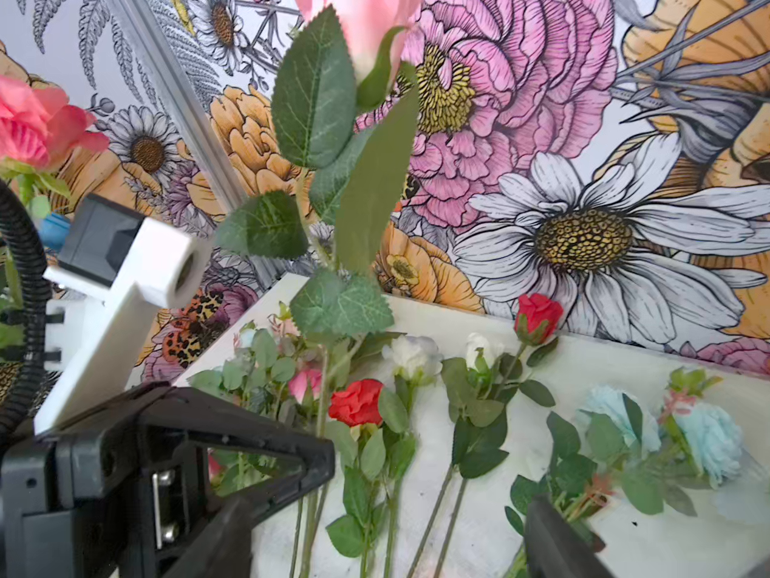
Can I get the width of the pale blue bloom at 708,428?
43 mm, roughly.
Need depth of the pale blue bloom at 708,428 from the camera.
347 mm, roughly.
